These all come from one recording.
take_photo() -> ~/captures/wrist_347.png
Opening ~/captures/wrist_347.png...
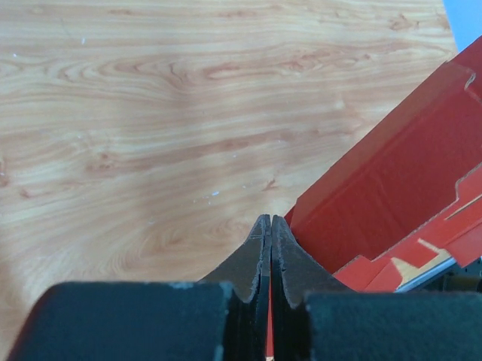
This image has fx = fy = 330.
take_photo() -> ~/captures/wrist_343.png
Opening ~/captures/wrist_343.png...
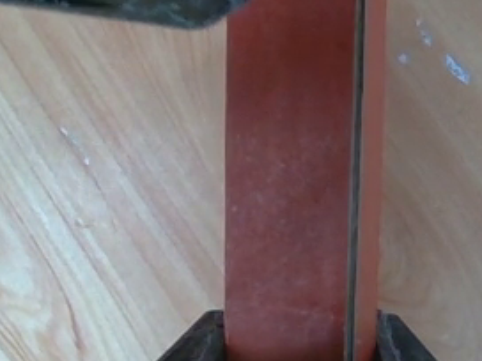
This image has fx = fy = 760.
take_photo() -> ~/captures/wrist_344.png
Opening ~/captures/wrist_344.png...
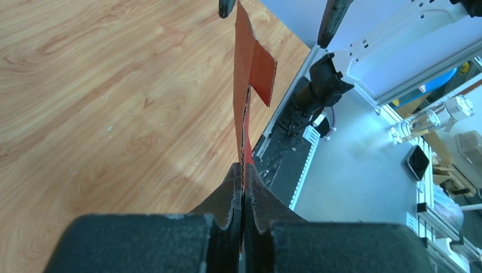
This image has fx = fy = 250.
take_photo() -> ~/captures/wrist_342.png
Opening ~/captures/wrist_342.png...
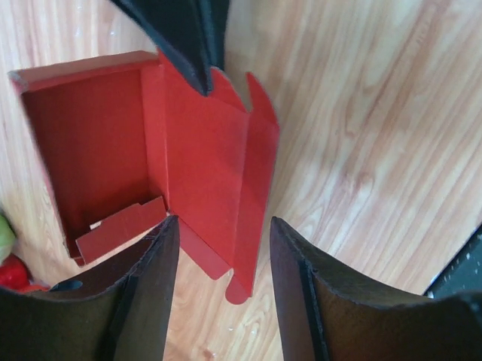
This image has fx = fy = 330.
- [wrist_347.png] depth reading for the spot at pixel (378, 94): 52.1 cm.
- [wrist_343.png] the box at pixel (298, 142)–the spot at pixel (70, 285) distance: 11.3 cm.
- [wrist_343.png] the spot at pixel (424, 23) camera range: 19.3 cm.
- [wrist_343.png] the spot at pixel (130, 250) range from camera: 20.7 cm.
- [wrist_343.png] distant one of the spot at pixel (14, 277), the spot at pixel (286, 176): The spot at pixel (14, 277).
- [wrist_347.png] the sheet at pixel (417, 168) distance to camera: 9.8 cm.
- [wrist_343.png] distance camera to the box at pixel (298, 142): 11.8 cm.
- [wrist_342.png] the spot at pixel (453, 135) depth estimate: 15.3 cm.
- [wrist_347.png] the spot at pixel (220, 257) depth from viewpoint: 38.4 cm.
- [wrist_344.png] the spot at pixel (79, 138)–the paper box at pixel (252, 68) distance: 33.6 cm.
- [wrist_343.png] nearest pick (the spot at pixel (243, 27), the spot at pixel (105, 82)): The spot at pixel (243, 27).
